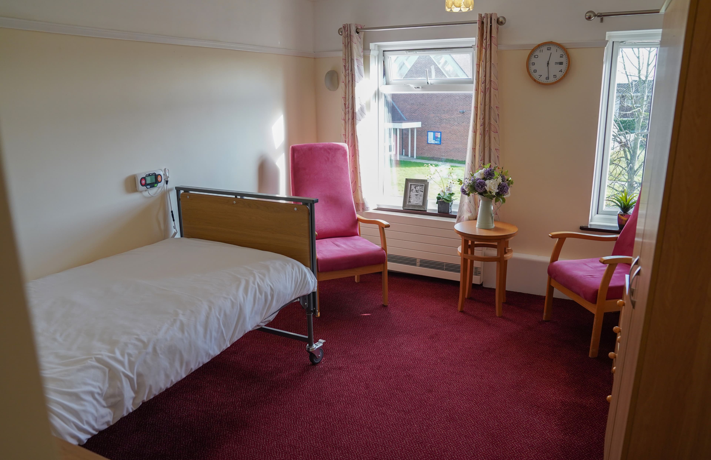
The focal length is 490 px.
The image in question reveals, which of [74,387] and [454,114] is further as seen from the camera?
[454,114]

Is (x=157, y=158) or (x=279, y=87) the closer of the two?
(x=157, y=158)

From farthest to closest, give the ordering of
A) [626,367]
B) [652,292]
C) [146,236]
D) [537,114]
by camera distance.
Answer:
[537,114] > [146,236] > [626,367] > [652,292]

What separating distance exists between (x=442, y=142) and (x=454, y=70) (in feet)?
1.90

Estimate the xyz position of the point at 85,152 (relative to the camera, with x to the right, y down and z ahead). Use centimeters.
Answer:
(-139, -40, 254)

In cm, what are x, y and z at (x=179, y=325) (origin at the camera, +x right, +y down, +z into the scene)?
(-68, 37, 189)

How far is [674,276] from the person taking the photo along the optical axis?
1.14 meters

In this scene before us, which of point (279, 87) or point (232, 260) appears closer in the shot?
point (232, 260)

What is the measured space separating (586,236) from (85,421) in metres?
2.89

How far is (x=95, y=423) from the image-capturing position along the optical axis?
5.01ft

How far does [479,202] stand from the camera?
12.3 ft

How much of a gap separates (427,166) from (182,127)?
2047mm

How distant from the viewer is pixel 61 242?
2.49 m

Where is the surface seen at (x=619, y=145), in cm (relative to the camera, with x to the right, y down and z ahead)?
(187, -60, 349)

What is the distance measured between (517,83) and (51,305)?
316cm

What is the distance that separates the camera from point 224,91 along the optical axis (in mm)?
3398

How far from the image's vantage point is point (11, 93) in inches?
86.6

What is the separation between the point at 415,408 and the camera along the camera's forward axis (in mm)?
2363

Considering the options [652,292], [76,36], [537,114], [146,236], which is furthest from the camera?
[537,114]

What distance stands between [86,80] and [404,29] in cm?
238

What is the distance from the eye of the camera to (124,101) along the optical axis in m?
2.71

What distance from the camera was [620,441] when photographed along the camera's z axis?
4.48 feet

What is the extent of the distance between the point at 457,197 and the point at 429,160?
1.34ft
